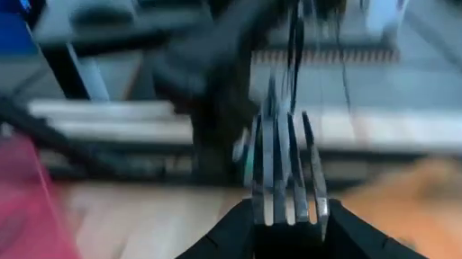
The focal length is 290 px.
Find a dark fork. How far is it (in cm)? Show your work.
Location: (289, 246)
Endpoints: (255, 219), (327, 216)
Size in pixels = √((327 - 255)² + (219 - 216)²) = 72 px
Actual size ≈ 2.3 cm
Depth = focal length × actual size / size in pixels = 290 × 2.3 / 72 = 9.3 cm
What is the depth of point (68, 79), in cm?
116.1
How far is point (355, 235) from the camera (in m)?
0.076
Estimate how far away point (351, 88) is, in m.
2.147
